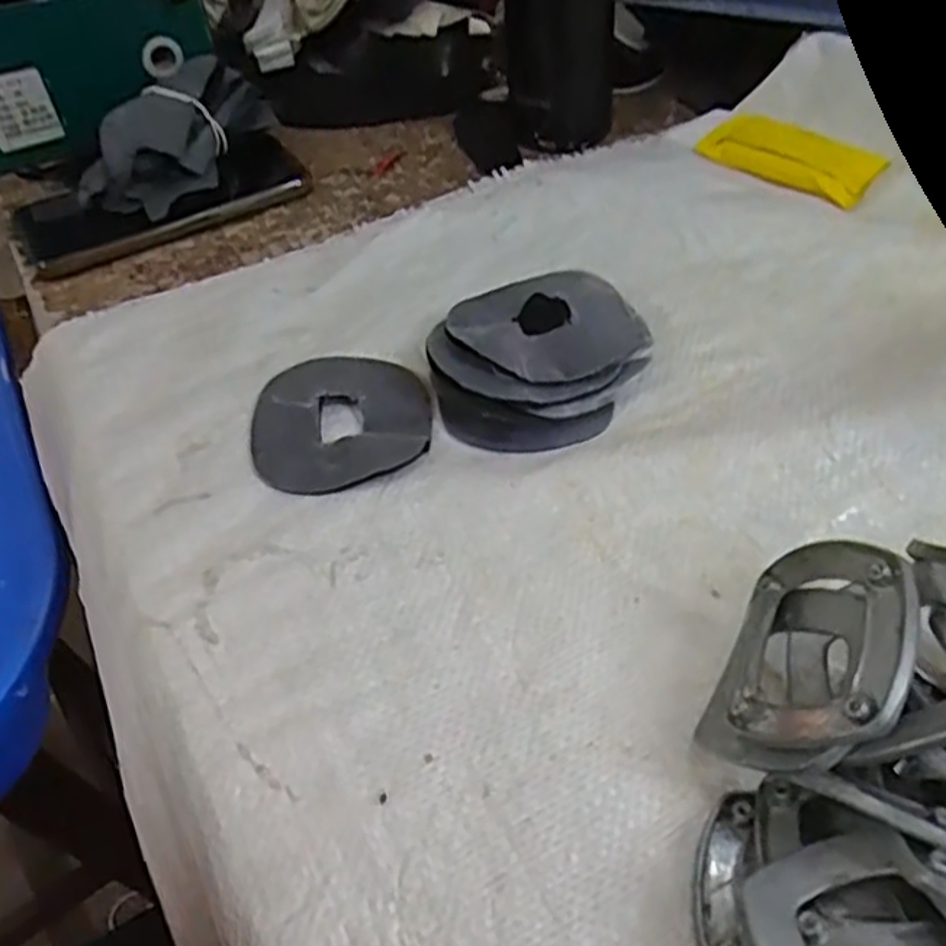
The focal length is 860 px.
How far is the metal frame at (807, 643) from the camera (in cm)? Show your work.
Endpoints: (870, 544), (775, 772)
Real span ~ 7.2 cm
Apparent span = sqrt((870 - 775)**2 + (772 - 544)**2) = 247 px
Distance = focal length * real span / apparent span = 860 * 7.2 / 247 = 25.1 cm
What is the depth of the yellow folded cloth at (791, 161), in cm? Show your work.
Endpoints: (712, 130), (870, 186)
Real span ~ 9.7 cm
Apparent span = sqrt((870 - 712)**2 + (186 - 130)**2) = 168 px
Distance = focal length * real span / apparent span = 860 * 9.7 / 168 = 49.7 cm
